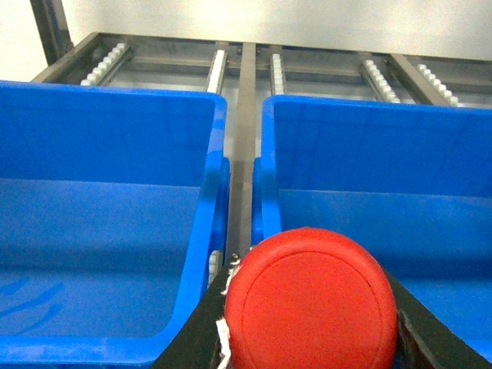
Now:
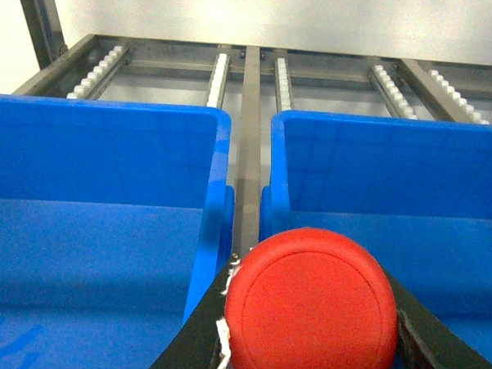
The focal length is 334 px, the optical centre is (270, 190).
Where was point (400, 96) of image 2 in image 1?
[389, 88]
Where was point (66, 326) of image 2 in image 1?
[82, 285]
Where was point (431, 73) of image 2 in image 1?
[419, 67]
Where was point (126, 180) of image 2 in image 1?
[132, 160]
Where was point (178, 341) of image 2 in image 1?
on the gripper
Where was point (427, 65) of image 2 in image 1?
[416, 60]
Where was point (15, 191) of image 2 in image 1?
[33, 172]
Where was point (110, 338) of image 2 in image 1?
[121, 294]
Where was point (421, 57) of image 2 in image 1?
[409, 52]
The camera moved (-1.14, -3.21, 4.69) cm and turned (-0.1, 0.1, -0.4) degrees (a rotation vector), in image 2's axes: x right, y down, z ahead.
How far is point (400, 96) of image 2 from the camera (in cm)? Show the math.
Match in image 1: (389, 88)
Lens distortion: small
Corrected for the turn = (389, 88) rotated by (0.1, -0.1, 0.4) degrees = (389, 88)
Disparity in x = 389 - 400 = -11 px
Pixels from centre = 389 - 270 = 119 px
Depth = (focal length * move right - pixels from centre * move ahead) / disparity = (334 * (-1.14) - 119 * 4.69) / (-11) = (-380.76 - 558.11) / (-11) = -938.87 / (-11) = 85.4 cm
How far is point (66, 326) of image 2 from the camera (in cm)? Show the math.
Match in image 1: (82, 285)
Lens distortion: small
Corrected for the turn = (82, 285) rotated by (0.1, -0.1, 0.4) degrees = (81, 283)
Disparity in y = 283 - 326 = -43 px
Pixels from centre = 283 - 190 = 93 px
Depth = (focal length * move down - pixels from centre * move ahead) / disparity = (334 * (-3.21) - 93 * 4.69) / (-43) = (-1072.14 - 436.17) / (-43) = -1508.31 / (-43) = 35.1 cm
